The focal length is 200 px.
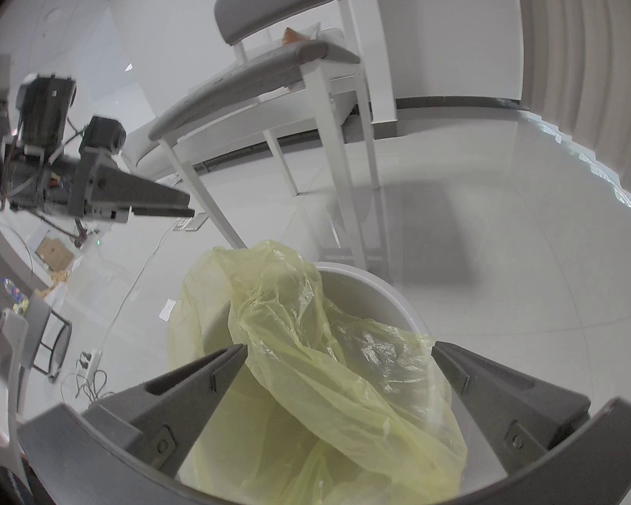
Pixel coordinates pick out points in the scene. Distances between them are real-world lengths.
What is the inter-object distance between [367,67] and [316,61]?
3.055 feet

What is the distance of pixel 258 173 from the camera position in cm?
115.0

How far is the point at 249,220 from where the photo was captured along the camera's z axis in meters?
0.808

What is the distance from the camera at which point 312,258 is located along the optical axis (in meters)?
0.557

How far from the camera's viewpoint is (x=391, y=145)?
0.905 metres

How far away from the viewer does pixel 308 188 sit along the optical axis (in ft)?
2.701

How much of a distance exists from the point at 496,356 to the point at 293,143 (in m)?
1.546

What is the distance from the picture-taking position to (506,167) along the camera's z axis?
1.807 ft

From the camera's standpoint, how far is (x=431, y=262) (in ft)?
1.395

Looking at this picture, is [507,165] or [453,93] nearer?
[507,165]

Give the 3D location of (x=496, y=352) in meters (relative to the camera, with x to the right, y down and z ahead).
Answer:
(0.320, 0.185, 0.254)

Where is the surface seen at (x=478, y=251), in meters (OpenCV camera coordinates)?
(0.394, -0.001, 0.395)

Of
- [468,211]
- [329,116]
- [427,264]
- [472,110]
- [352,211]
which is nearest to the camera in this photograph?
[329,116]

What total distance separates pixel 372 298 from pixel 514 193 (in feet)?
2.325

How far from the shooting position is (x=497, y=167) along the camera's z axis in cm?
56.6

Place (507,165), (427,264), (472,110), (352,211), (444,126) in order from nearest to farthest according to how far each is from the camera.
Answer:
(352,211)
(427,264)
(507,165)
(444,126)
(472,110)

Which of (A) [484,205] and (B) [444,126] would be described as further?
(B) [444,126]

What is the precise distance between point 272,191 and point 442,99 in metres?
1.546

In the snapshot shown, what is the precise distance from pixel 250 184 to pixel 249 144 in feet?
1.269

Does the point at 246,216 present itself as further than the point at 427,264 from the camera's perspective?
Yes

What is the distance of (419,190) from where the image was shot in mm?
608

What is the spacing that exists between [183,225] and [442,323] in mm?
1214

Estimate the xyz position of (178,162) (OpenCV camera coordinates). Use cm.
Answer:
(-28.5, -17.9, 35.2)
